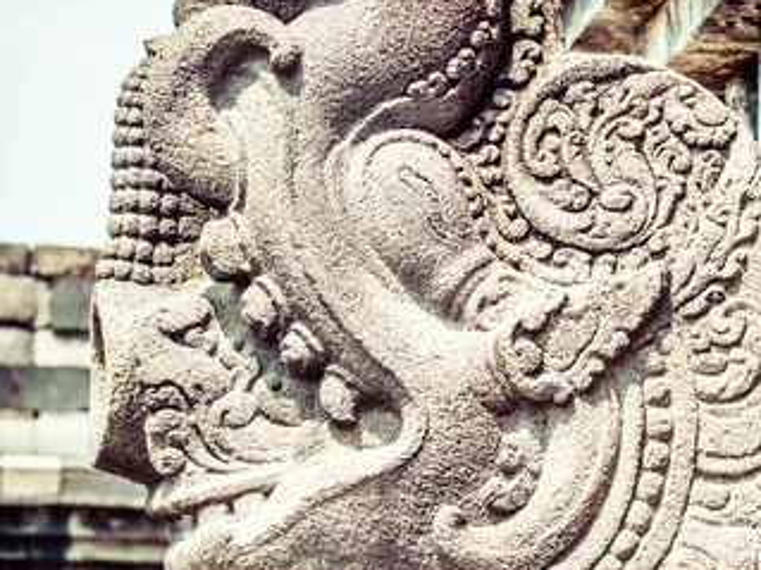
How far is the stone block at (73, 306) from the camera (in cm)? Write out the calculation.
Opposite edges: (71, 276), (71, 335)
Physical size ≈ 29.8 cm
Apparent size = 335 − 276 = 59 px
Focal length ≈ 2640 px
Depth = focal length × physical size / apparent size = 2640 × 29.8 / 59 = 1333.4 cm
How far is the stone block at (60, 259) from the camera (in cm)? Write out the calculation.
Opposite edges: (29, 262), (97, 261)
Physical size ≈ 34.5 cm
Apparent size = √((97 − 29)² + (262 − 261)²) = 68 px
Depth = focal length × physical size / apparent size = 2640 × 34.5 / 68 = 1339.4 cm
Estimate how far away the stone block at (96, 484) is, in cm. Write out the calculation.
Opposite edges: (60, 484), (143, 492)
Physical size ≈ 39.4 cm
Apparent size = √((143 − 60)² + (492 − 484)²) = 83 px
Depth = focal length × physical size / apparent size = 2640 × 39.4 / 83 = 1253.2 cm
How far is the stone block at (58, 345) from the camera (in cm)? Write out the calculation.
Opposite edges: (32, 347), (91, 349)
Physical size ≈ 29.6 cm
Apparent size = √((91 − 32)² + (349 − 347)²) = 59 px
Depth = focal length × physical size / apparent size = 2640 × 29.6 / 59 = 1324.5 cm
